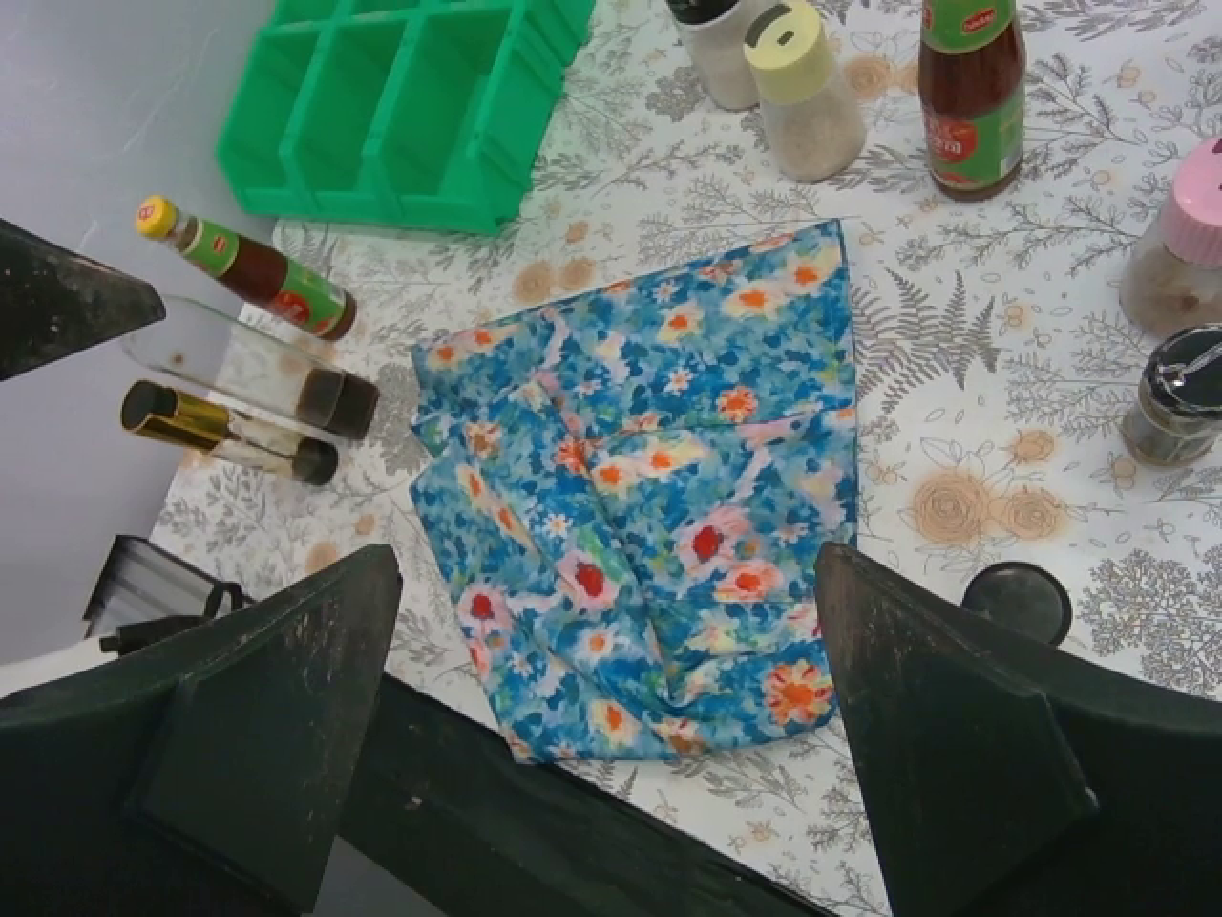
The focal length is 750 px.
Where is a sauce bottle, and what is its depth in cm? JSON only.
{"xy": [256, 272], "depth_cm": 62.5}
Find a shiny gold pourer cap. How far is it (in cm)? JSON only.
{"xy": [159, 411], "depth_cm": 53.4}
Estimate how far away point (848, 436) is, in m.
0.452
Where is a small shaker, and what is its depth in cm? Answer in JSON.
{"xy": [808, 106], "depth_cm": 46.3}
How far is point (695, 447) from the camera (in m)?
0.506
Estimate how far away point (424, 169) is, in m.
0.678
